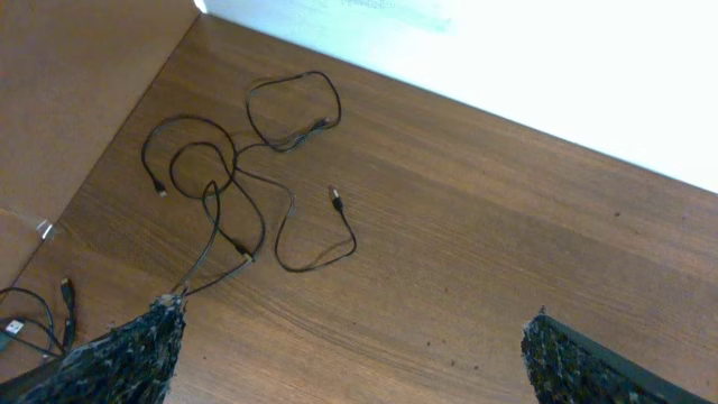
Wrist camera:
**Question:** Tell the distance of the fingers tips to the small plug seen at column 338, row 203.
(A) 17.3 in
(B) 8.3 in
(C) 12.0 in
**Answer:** A

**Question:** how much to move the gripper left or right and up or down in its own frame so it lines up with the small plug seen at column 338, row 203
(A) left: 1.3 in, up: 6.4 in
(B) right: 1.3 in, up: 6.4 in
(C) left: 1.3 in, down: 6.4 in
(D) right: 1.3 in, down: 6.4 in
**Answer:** C

